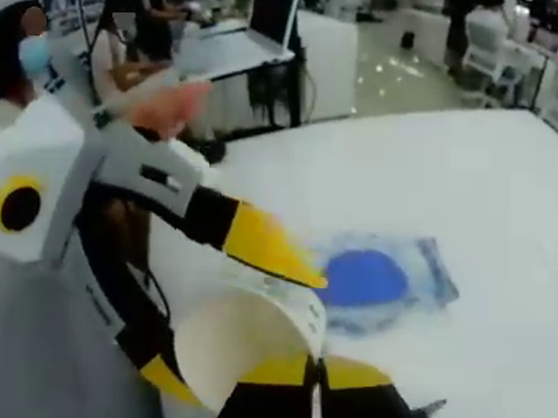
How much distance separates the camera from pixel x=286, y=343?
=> 4.7 inches
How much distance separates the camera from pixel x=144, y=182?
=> 5.1 inches
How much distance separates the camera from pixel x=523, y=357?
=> 8.8 inches
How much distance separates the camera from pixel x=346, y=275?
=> 13.2 inches
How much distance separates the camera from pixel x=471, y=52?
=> 82.5 inches
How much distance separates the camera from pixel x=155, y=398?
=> 10.1 inches
